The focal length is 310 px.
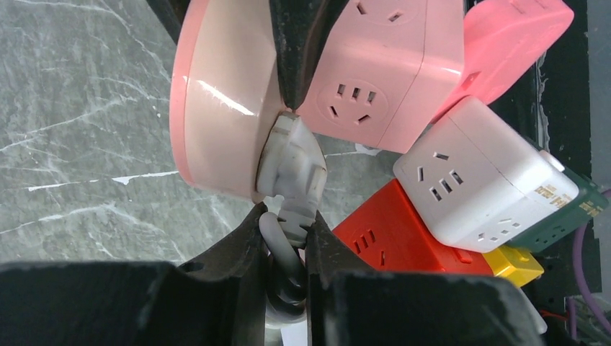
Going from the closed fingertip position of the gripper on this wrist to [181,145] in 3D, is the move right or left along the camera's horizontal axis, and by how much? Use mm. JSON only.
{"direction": "left", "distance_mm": 33}

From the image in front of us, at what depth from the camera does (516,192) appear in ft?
0.425

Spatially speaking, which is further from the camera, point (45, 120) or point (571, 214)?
point (45, 120)

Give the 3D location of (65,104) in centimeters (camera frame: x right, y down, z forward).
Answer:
(-29.0, -8.5, 37.2)

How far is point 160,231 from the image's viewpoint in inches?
15.08

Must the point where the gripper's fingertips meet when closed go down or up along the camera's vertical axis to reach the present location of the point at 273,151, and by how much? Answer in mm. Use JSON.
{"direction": "up", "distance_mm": 26}

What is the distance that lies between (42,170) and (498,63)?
481 millimetres

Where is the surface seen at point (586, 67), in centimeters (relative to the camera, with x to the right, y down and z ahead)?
(30.7, -11.7, 33.5)

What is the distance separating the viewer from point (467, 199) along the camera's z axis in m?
0.140

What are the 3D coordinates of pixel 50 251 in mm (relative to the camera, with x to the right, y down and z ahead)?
(-324, 98, 392)

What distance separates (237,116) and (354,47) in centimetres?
5.2

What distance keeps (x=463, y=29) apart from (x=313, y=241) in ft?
0.345

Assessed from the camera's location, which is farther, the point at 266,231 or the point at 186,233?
the point at 186,233

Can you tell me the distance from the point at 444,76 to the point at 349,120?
0.043 meters

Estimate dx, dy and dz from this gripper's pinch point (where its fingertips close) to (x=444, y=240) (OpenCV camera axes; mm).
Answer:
(74, 14, 1)

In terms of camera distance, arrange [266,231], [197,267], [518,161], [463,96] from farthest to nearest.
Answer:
1. [463,96]
2. [518,161]
3. [266,231]
4. [197,267]

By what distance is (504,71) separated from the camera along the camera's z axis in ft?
0.479

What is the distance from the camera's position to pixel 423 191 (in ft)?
0.521

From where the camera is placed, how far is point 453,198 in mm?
145

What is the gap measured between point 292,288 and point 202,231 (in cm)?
30.1

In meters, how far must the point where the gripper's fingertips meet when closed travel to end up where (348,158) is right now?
0.224

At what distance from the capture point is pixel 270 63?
87 mm

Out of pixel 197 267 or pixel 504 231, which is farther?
pixel 504 231

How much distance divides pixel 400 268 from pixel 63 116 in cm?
42.1

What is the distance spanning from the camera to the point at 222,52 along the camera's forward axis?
0.086 meters

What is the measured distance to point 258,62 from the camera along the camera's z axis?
87 millimetres

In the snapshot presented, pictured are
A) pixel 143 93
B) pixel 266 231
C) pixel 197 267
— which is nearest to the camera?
pixel 197 267
